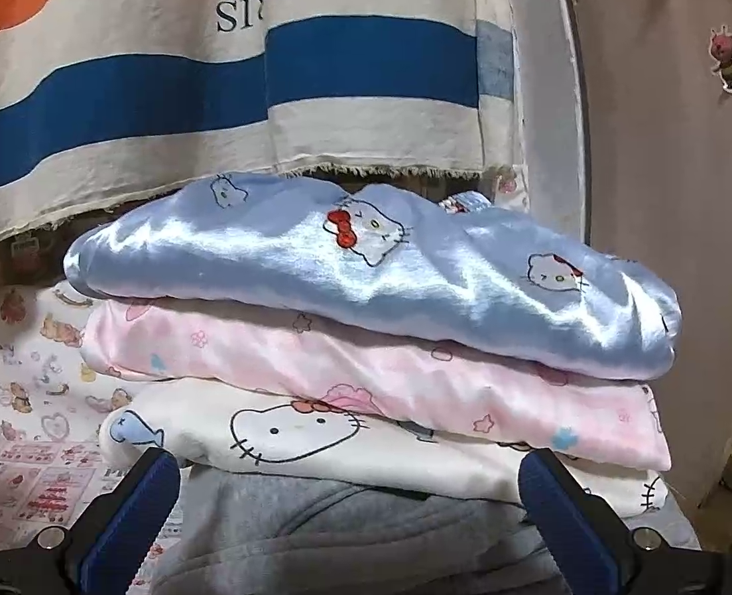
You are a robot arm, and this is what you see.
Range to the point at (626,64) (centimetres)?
Roughly 25.3 centimetres.
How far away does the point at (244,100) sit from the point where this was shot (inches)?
The point at (244,100) sits about 12.4 inches away.
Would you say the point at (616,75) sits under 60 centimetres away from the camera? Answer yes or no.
yes
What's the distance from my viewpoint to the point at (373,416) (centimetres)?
16.1 centimetres or so.
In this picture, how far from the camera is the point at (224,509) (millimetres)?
140 millimetres, roughly.
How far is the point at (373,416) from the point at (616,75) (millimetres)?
346 millimetres or so.
